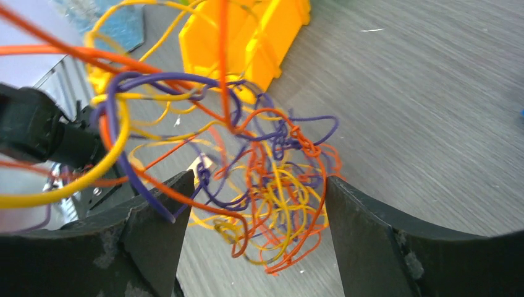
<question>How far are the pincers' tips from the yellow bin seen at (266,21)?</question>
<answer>21.6 centimeters</answer>
